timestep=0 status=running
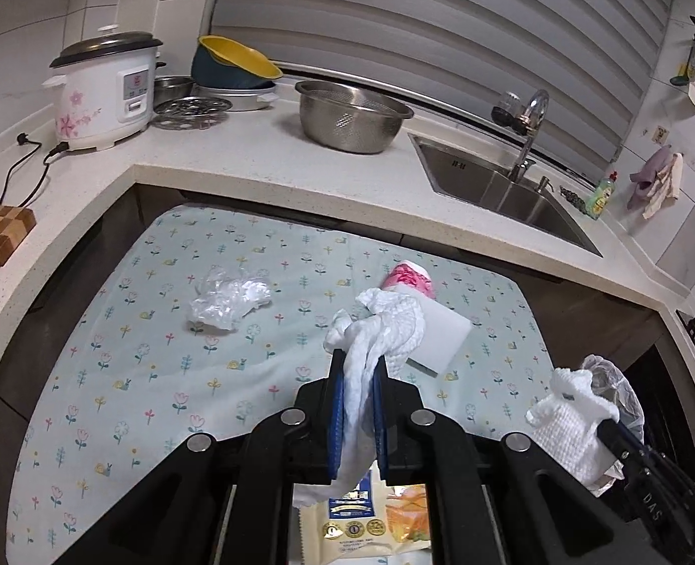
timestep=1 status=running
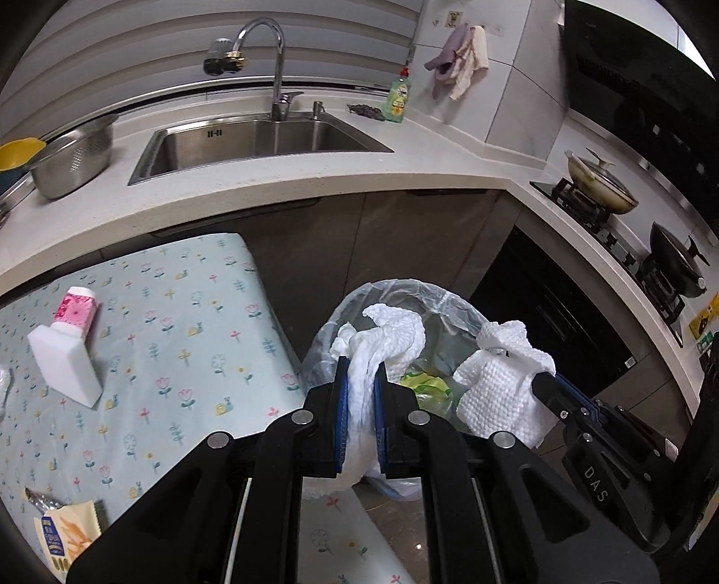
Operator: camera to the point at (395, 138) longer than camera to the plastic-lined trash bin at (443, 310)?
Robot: Yes.
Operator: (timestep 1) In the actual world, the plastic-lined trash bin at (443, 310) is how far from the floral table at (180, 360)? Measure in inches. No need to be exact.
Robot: 14
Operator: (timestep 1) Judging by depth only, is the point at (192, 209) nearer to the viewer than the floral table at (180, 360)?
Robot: No.
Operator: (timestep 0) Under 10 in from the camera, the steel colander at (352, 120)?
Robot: No.
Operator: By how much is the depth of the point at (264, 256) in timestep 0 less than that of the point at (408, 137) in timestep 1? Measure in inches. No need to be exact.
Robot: 12
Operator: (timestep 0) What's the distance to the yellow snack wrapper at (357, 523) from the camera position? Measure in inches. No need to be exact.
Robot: 8
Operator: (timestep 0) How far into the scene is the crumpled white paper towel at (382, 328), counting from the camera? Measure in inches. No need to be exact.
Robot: 5
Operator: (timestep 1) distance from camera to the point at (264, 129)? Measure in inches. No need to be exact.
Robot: 28
